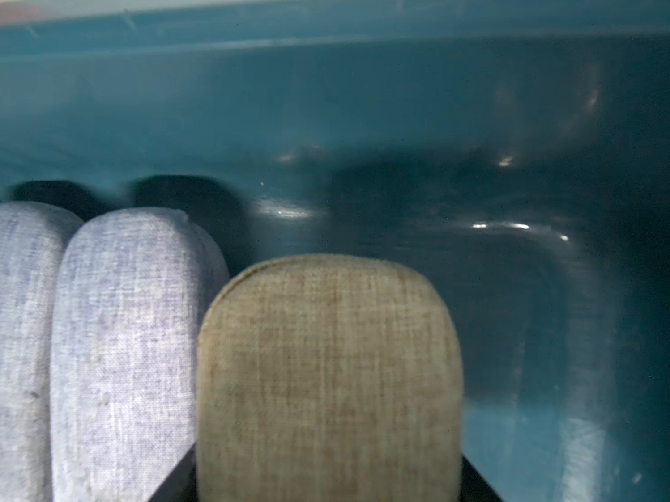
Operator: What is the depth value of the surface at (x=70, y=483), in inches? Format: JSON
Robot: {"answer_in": 4}
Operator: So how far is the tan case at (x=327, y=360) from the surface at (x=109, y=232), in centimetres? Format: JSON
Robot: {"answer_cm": 9}
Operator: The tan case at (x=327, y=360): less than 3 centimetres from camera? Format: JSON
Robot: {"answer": false}
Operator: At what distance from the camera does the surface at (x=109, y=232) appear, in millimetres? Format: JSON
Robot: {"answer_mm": 99}
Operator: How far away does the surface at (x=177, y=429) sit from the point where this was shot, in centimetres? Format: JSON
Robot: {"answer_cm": 9}
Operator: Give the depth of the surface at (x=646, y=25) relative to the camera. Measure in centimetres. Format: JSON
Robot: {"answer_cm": 5}
